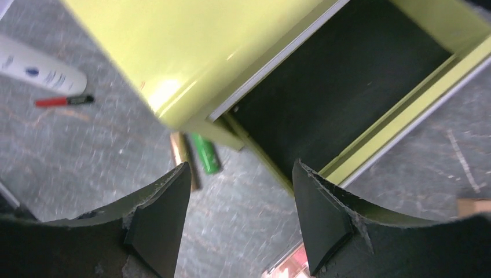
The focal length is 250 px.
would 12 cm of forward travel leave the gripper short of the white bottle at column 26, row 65 yes
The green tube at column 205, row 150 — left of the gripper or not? yes
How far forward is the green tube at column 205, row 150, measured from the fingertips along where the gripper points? 0.109 m
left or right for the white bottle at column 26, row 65 left
